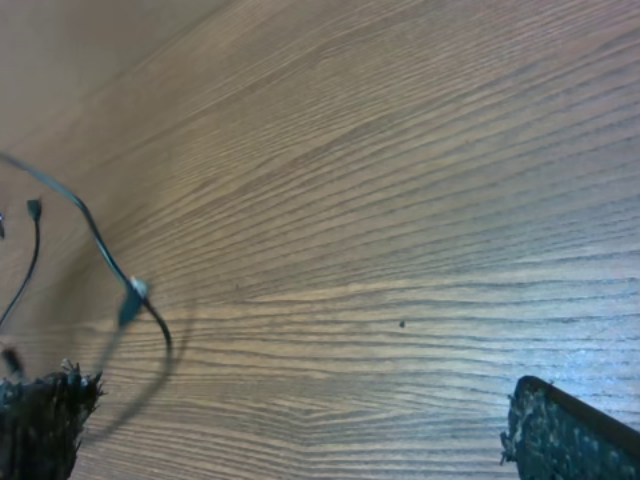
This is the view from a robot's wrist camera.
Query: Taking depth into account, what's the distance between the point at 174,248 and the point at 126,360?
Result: 10.4 cm.
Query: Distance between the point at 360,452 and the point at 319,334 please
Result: 7.1 cm.
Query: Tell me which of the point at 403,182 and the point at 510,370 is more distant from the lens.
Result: The point at 403,182.
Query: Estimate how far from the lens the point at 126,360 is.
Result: 36.3 cm.
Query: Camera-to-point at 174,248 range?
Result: 38.4 cm.
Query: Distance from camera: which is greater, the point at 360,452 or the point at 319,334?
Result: The point at 319,334.
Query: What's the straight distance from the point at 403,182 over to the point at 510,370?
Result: 12.6 cm.
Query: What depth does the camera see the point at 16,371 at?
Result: 46.2 cm.
